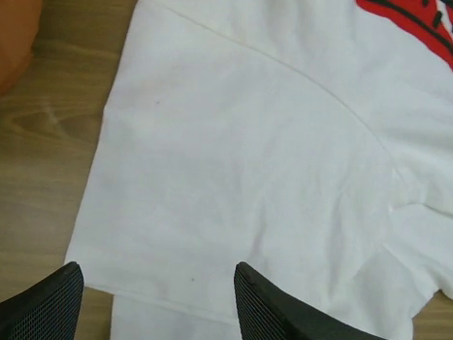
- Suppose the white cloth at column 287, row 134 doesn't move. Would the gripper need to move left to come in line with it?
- no
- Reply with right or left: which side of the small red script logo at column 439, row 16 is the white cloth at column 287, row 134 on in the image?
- left
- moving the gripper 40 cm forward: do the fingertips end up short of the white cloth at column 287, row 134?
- no
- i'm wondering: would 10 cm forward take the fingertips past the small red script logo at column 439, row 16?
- no
